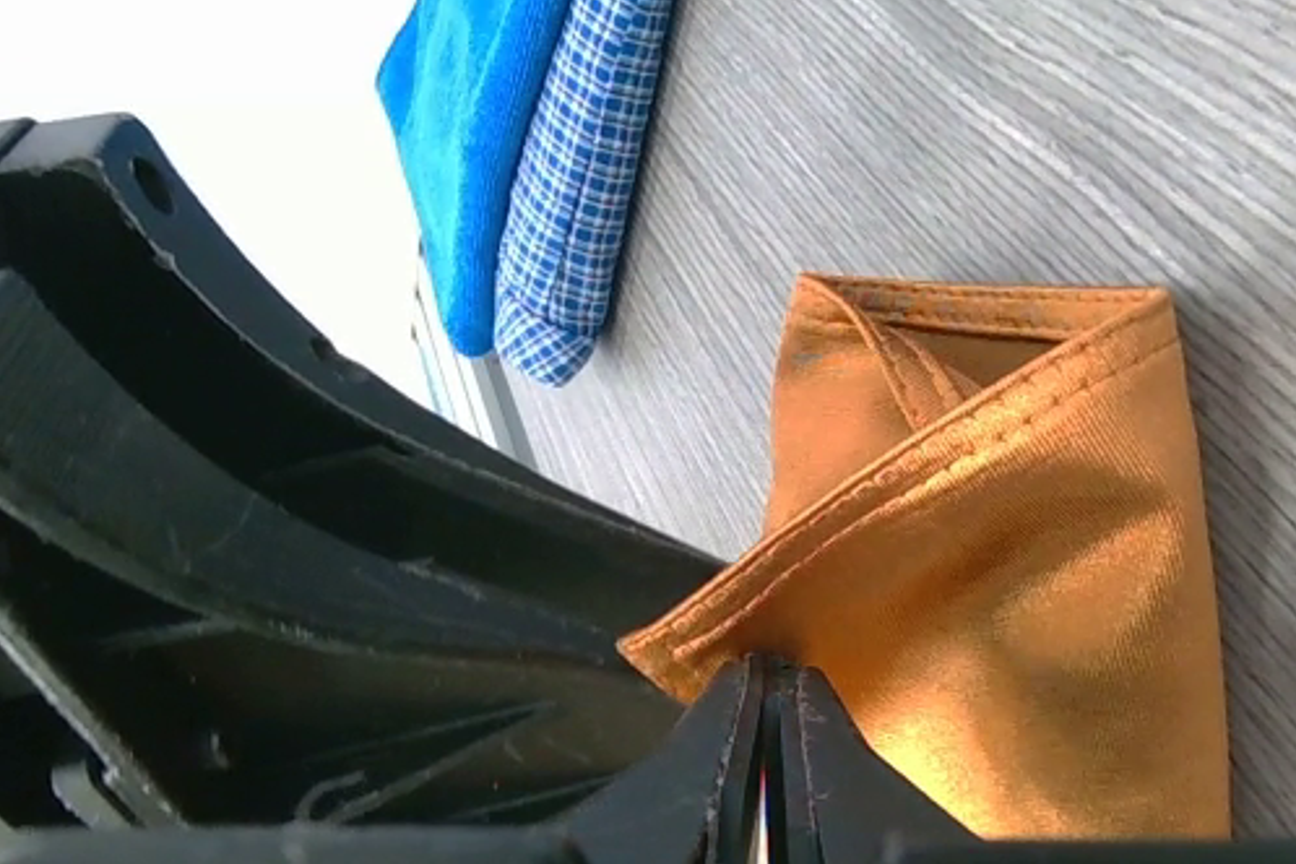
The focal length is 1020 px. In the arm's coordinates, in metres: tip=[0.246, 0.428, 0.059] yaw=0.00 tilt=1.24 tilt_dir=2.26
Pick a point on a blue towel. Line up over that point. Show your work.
Blue towel: pixel (459, 81)
Spot straight below the gripper: (765, 683)
Error right in the image ~ -0.198 m
Error up in the image ~ 0.156 m
Image right, in the arm's axes = (cos(yaw), sin(yaw)) = (cos(0.00), sin(0.00)) = (1.000, 0.000)
Image up, in the arm's axes = (-sin(yaw), cos(yaw)) = (0.000, 1.000)
Move = error right * image right + error up * image up = -0.198 * (1.000, 0.000) + 0.156 * (0.000, 1.000) = (-0.198, 0.156) m
Goal = tip + move = (0.246, 0.428) + (-0.198, 0.156) = (0.048, 0.584) m
Length of the move = sqrt((-0.198)**2 + 0.156**2) = 0.252 m
Lined up before moving (within 0.02 m)? 0.252 >= 0.02, so no
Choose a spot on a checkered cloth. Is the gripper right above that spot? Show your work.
Checkered cloth: pixel (568, 204)
Spot straight below the gripper: (765, 683)
Error right in the image ~ -0.153 m
Error up in the image ~ 0.110 m
Image right, in the arm's axes = (cos(yaw), sin(yaw)) = (cos(0.00), sin(0.00)) = (1.000, 0.000)
Image up, in the arm's axes = (-sin(yaw), cos(yaw)) = (0.000, 1.000)
Move = error right * image right + error up * image up = -0.153 * (1.000, 0.000) + 0.110 * (0.000, 1.000) = (-0.153, 0.110) m
Goal = tip + move = (0.246, 0.428) + (-0.153, 0.110) = (0.093, 0.538) m
Length of the move = sqrt((-0.153)**2 + 0.110**2) = 0.188 m
Lined up (within 0.02 m)? 0.188 >= 0.02, so no
